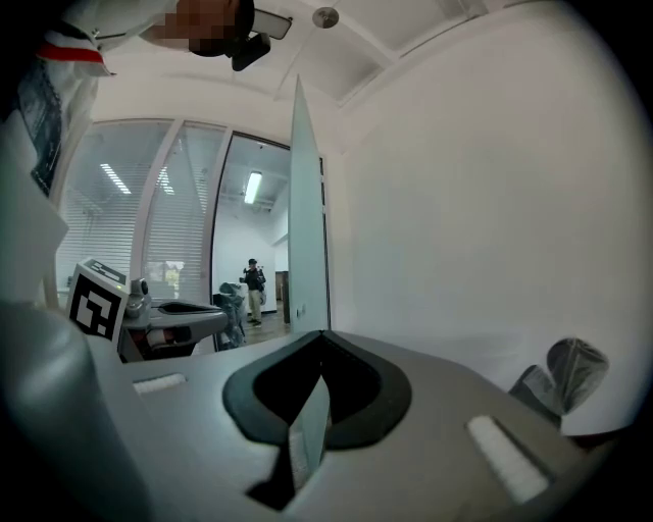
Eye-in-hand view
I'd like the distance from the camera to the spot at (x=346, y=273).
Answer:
1.299 m.
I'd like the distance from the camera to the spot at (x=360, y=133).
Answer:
1.329 m.
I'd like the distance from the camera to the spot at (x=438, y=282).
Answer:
0.770 m.
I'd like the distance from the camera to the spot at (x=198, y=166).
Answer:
0.742 m.
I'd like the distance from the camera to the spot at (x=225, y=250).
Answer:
0.825 m.
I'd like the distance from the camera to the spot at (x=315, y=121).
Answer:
1.371 m.
